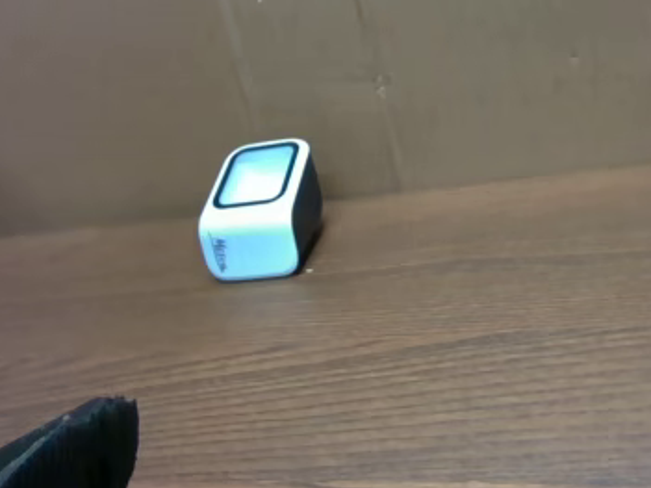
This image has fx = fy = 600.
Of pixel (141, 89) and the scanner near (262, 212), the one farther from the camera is pixel (141, 89).
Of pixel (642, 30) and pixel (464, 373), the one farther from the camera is pixel (642, 30).
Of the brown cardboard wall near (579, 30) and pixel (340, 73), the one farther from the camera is pixel (340, 73).
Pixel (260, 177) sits fifty-seven centimetres from the camera.
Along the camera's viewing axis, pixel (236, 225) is fifty-four centimetres out.
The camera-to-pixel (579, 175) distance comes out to fifty-seven centimetres.
